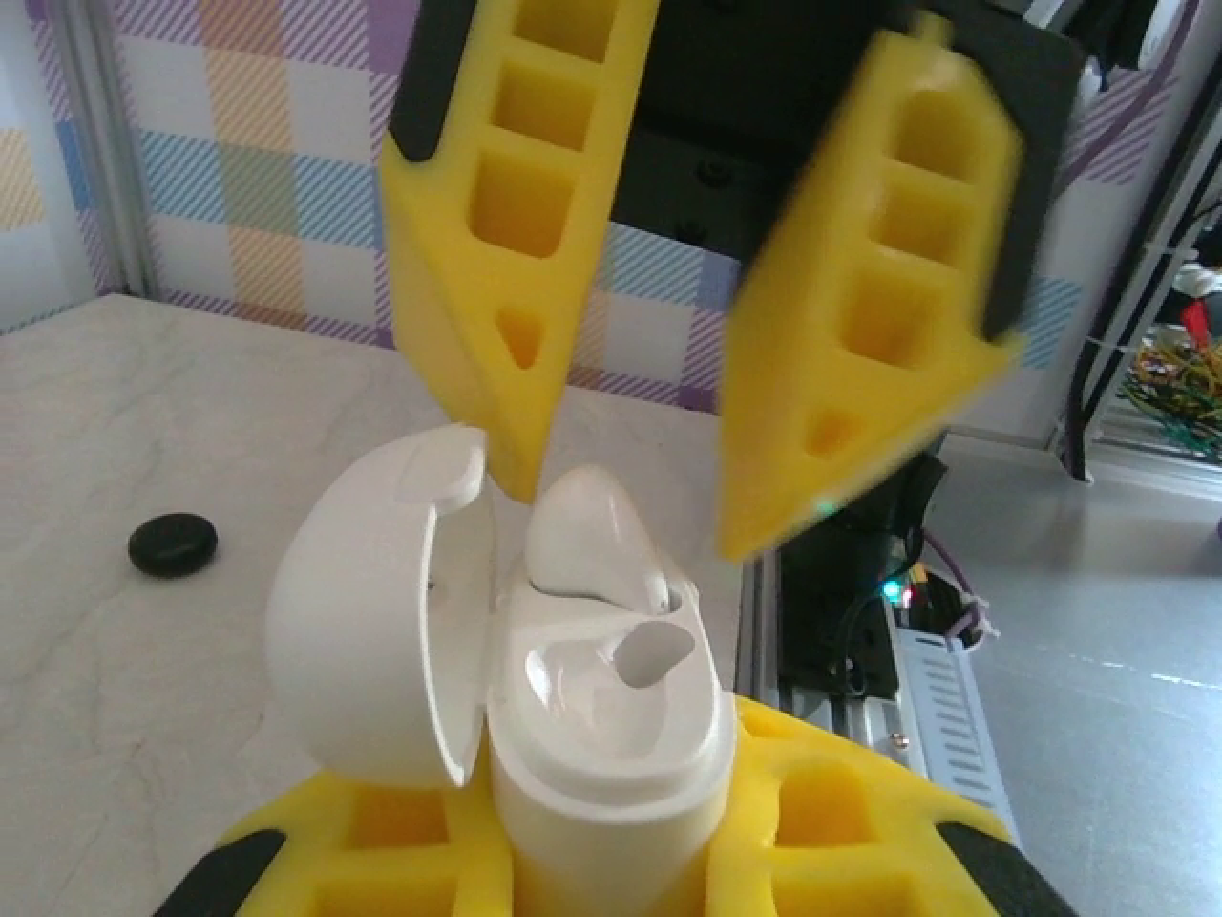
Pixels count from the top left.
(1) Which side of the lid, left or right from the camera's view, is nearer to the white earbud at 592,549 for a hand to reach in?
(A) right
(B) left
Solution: (A) right
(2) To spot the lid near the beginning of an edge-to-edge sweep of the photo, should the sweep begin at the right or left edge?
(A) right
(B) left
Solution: (B) left
